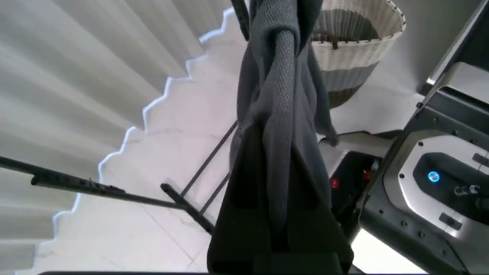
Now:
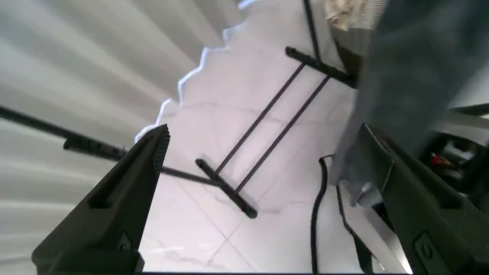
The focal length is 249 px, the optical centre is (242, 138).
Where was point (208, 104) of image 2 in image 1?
[172, 130]
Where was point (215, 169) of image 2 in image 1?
[179, 193]
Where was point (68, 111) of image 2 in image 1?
[28, 142]
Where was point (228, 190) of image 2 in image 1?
[192, 213]
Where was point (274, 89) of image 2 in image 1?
[234, 116]
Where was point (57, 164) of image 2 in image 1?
[13, 197]
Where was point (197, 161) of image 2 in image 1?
[162, 186]
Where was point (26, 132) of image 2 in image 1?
out of view
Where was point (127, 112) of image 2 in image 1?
[91, 141]
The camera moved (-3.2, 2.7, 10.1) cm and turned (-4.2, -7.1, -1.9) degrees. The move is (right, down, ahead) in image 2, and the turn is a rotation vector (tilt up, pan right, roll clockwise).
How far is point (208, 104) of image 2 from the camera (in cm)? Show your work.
Match in image 1: (172, 130)
Lens distortion: small
Without the rotation = (172, 130) rotated by (4.2, 7.1, 1.9) degrees = (205, 110)
Shift in y = 110 - 104 = 6 px, too small to triangulate
Depth by eye ≈ 132.5 cm
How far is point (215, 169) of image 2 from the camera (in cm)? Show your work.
Match in image 1: (179, 193)
Lens distortion: small
Without the rotation = (179, 193) rotated by (4.2, 7.1, 1.9) degrees = (210, 172)
Shift in x = 210 - 215 = -5 px, too small to triangulate
Depth by eye ≈ 118.8 cm
